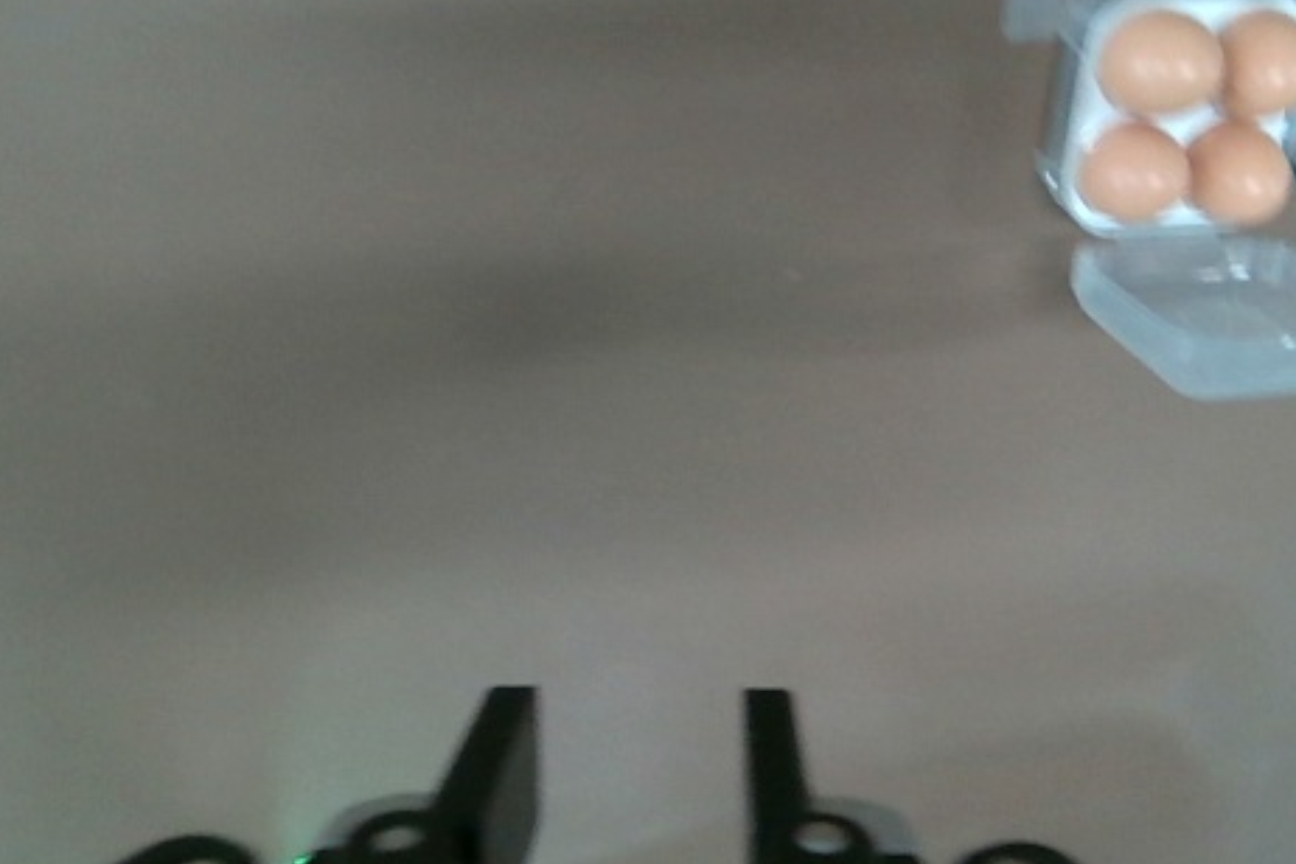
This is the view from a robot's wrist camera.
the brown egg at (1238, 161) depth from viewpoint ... 42.7 cm
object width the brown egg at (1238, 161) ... 3.7 cm
